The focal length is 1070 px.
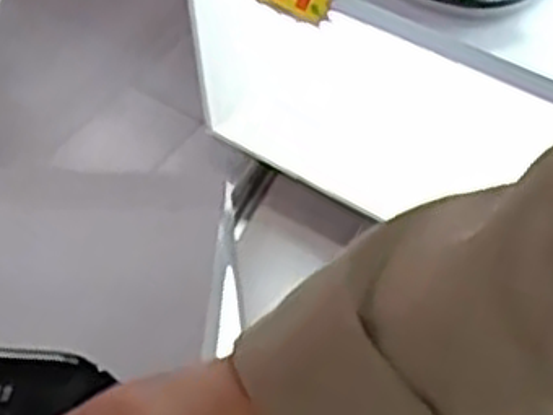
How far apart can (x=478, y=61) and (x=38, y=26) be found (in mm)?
979

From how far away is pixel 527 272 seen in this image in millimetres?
396

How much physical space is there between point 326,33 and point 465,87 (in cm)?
21.2

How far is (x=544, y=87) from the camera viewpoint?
128.1cm

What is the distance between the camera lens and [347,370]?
41.3 cm

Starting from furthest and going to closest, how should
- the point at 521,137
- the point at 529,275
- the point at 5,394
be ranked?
1. the point at 521,137
2. the point at 5,394
3. the point at 529,275

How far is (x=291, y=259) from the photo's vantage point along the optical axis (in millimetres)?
1833

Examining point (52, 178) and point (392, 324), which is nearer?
point (392, 324)

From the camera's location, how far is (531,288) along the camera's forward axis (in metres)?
0.395

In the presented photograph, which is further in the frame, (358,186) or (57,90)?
(57,90)

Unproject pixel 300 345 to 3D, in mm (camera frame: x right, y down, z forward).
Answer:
(9, 53, 419)

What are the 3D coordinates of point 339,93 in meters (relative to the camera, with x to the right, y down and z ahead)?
(0.092, -0.167, 1.555)

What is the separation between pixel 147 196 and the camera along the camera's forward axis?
602 millimetres

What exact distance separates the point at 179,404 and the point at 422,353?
0.093 m

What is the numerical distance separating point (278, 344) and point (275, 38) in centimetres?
116.3

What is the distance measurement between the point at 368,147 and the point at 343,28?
0.230m

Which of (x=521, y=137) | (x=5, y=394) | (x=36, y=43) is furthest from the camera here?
(x=36, y=43)

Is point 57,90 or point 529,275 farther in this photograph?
point 57,90

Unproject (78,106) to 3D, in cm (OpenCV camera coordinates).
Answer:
(-37.5, -19.2, 202.2)

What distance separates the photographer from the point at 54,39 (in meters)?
2.000

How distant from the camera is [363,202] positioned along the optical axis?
1.704m

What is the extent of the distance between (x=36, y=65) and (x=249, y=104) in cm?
53.4

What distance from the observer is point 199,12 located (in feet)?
5.314
